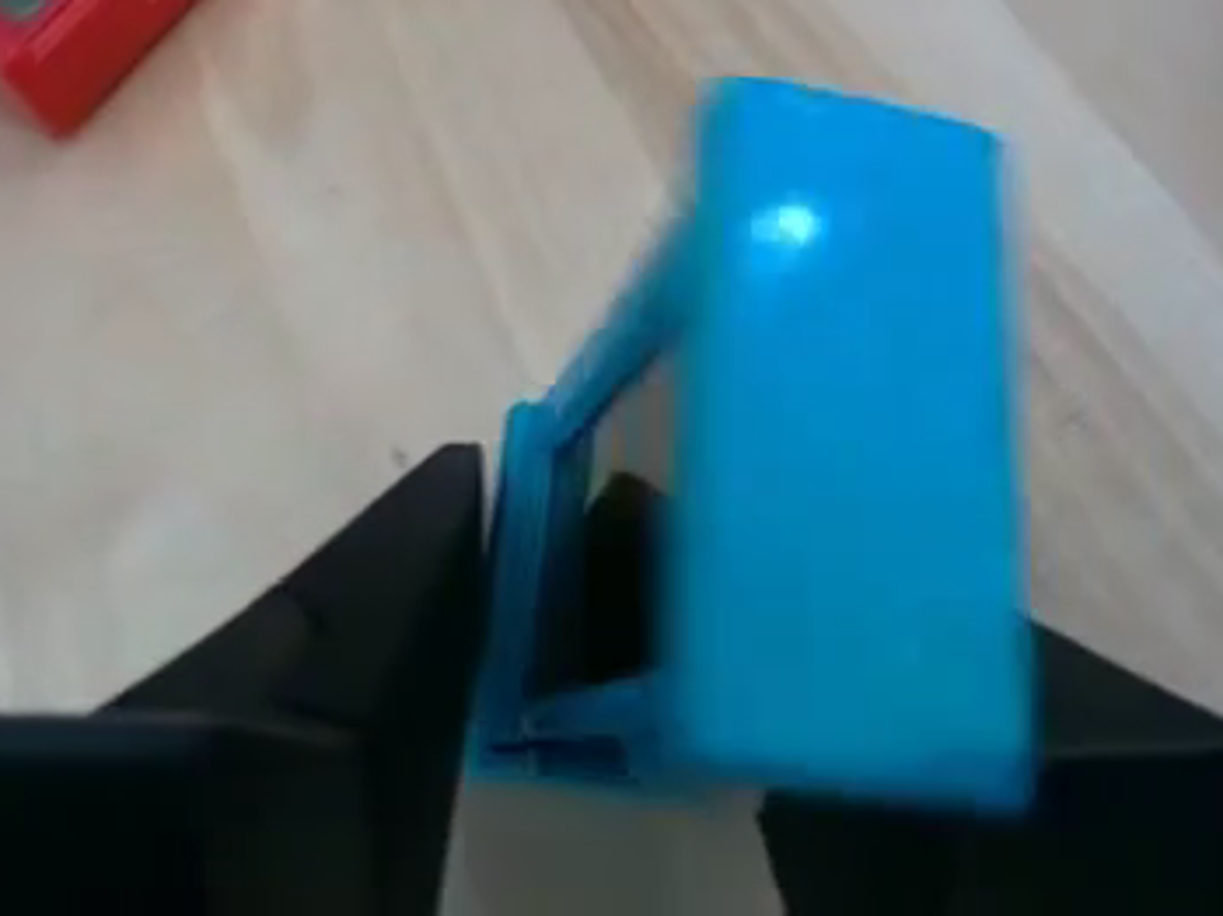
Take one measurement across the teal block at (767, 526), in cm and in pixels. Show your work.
True span ≈ 3.7 cm
Edge pixels: (751, 784), (795, 86)
Span in pixels = √((795 - 751)² + (784 - 86)²) = 699 px
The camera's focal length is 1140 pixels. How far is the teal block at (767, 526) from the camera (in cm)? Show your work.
Depth = focal length × true span / span in pixels = 1140 × 3.7 / 699 = 6.0 cm
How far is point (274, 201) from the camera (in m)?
0.138
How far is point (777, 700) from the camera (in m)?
0.053
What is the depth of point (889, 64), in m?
0.134
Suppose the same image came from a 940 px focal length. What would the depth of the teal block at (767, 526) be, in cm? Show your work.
Depth = focal length × true span / span in pixels = 940 × 3.7 / 699 = 5.0 cm
